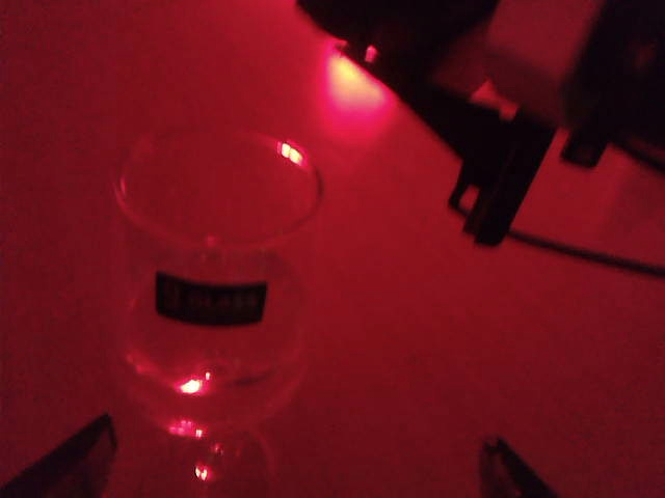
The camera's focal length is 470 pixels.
Relative to the camera, the dark label seen at x=210, y=299 sits at a depth of 12 centimetres.
Pixel x=567, y=440 appears at a camera distance of 35 centimetres.
The distance from the camera to pixel x=184, y=209 is 13 centimetres.
From the lens, pixel x=179, y=273 is about 12 centimetres away.
Between the dark label seen at x=210, y=299 and pixel x=567, y=440, the distance is 33 centimetres.
From the viewpoint of this photo, pixel x=586, y=221 is 57 centimetres away.
The depth offset of pixel x=24, y=95 relative to pixel x=596, y=467 is 19 centimetres.
The distance from the camera to pixel x=54, y=163 comes out to 46 centimetres.
